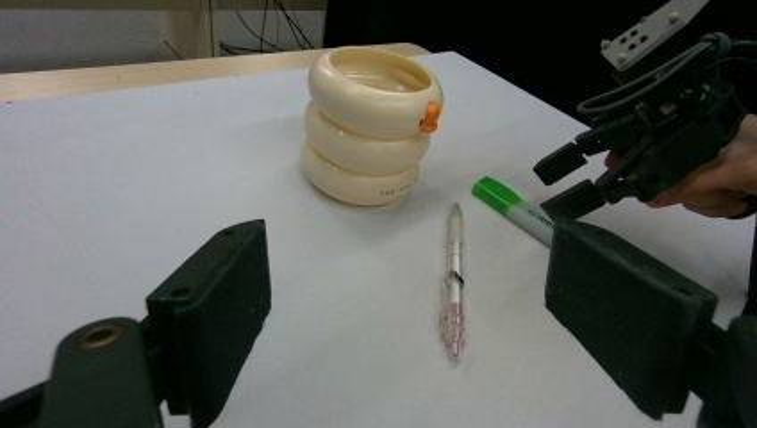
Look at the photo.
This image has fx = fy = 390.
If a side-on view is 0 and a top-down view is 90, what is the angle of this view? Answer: 40 deg
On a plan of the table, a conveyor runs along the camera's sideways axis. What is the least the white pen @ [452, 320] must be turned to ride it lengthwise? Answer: 80 deg
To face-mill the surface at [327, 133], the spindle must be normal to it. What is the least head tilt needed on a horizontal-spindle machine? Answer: 12 deg
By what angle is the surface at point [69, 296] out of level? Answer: 0 deg
